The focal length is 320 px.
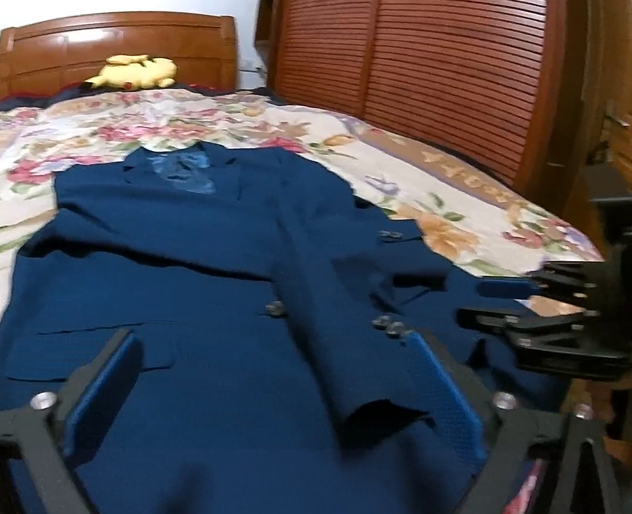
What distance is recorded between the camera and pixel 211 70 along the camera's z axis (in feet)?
4.826

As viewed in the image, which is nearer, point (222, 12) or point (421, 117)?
point (421, 117)

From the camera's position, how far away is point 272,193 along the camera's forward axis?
1.438ft

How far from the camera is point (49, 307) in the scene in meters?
0.183

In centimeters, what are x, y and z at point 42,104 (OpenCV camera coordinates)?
(-110.5, -63.1, 86.7)

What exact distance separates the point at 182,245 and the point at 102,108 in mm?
1056

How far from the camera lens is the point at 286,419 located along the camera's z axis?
167mm

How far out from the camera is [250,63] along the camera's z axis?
1614mm

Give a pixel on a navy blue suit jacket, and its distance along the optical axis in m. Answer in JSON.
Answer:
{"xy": [187, 259], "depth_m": 0.270}

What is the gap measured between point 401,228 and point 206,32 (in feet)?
5.430

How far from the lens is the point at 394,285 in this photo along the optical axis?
0.992 feet

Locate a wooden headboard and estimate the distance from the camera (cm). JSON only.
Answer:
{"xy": [114, 49], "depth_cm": 110.8}

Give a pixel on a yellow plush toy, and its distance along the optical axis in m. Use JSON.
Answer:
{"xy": [135, 73], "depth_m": 1.098}

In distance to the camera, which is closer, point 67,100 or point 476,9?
point 476,9

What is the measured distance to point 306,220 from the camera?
0.385 metres

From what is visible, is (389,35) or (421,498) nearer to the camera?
(421,498)

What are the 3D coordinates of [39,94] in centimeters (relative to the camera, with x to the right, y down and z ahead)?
(-126.3, -76.1, 95.2)

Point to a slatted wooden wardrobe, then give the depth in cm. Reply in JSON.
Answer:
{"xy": [439, 33], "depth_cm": 75.0}

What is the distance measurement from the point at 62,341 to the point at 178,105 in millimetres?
1112

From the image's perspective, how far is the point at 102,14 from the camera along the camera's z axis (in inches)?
39.13

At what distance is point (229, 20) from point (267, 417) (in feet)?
6.269
